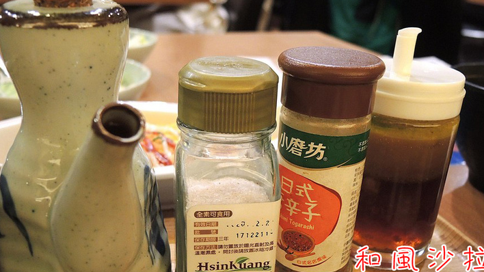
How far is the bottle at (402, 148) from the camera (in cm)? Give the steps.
Endpoints: (418, 28), (371, 251)
Physical size ≈ 11.7 cm
Apparent size = √((418 − 371)² + (251 − 28)²) = 228 px
Focal length ≈ 470 px
Distance from the camera = focal length × physical size ÷ apparent size = 470 × 11.7 ÷ 228 = 24.1 cm
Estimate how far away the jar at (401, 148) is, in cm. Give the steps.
Endpoints: (419, 29), (373, 251)
Physical size ≈ 11.7 cm
Apparent size = √((419 − 373)² + (251 − 29)²) = 227 px
Distance from the camera = focal length × physical size ÷ apparent size = 470 × 11.7 ÷ 227 = 24.2 cm
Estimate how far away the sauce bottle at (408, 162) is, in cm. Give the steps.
Endpoints: (419, 28), (374, 251)
Physical size ≈ 11.7 cm
Apparent size = √((419 − 374)² + (251 − 28)²) = 227 px
Distance from the camera = focal length × physical size ÷ apparent size = 470 × 11.7 ÷ 227 = 24.2 cm
